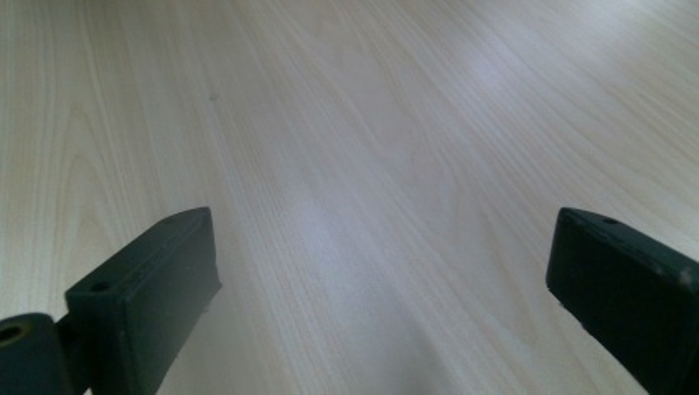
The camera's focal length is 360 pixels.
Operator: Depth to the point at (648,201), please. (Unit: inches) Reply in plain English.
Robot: In this image, the depth of the point at (648,201) is roughly 7.9in.
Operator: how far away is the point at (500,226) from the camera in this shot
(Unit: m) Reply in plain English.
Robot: Relative to the camera, the point at (500,226) sits at a depth of 0.188m.
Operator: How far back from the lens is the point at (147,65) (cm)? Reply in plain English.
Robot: The depth of the point at (147,65) is 24.0cm.
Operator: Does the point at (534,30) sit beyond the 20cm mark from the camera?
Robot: yep
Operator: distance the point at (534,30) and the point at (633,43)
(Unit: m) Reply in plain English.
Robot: The distance separating the point at (534,30) and the point at (633,43) is roughly 0.077m.
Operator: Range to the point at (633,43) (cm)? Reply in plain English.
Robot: From the lens, the point at (633,43) is about 28.1cm away.
